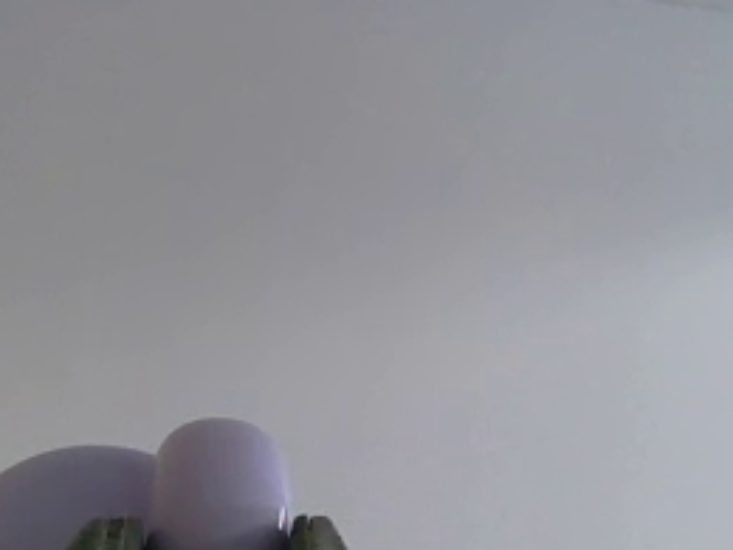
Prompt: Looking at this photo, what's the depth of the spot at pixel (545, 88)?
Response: 87.5 cm

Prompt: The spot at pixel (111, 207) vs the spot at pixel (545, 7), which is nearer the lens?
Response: the spot at pixel (111, 207)

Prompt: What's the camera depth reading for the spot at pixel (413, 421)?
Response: 80.5 cm

